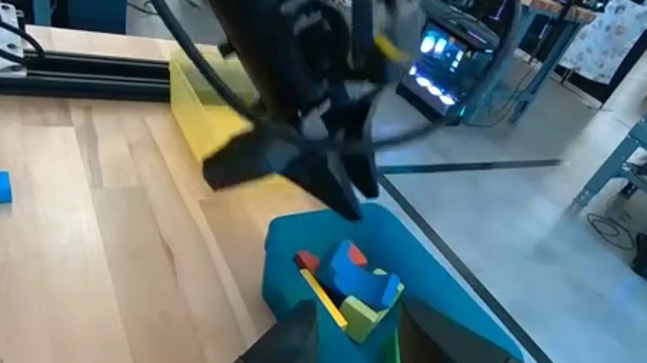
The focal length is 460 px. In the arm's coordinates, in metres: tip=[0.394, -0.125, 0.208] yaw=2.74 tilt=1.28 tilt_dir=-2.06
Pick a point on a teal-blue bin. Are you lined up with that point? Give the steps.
Teal-blue bin: pixel (306, 232)
Going straight down, the gripper lands: below the picture
Offset right in the picture ≈ 0.029 m
Offset up in the picture ≈ 0.243 m
Picture right, in the arm's axes = (cos(yaw), sin(yaw)) = (cos(2.74), sin(2.74)) = (-0.920, 0.391)
Picture up, in the arm's axes = (-sin(yaw), cos(yaw)) = (-0.391, -0.920)
Move = offset right × picture right + offset up × picture up = 0.029 × (-0.920, 0.391) + 0.243 × (-0.391, -0.920) = (-0.122, -0.212) m
Goal = tip + move = (0.394, -0.125) + (-0.122, -0.212) = (0.272, -0.337) m
Distance to move = √((-0.122)² + (-0.212)²) = 0.245 m
Lined up (within 0.02 m)? 0.245 ≥ 0.02, so no
